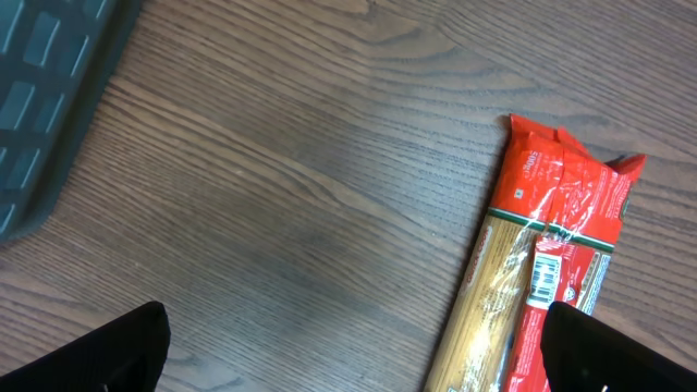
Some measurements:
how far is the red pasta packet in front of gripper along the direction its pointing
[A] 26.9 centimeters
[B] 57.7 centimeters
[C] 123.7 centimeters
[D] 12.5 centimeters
D

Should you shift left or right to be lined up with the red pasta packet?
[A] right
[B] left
A

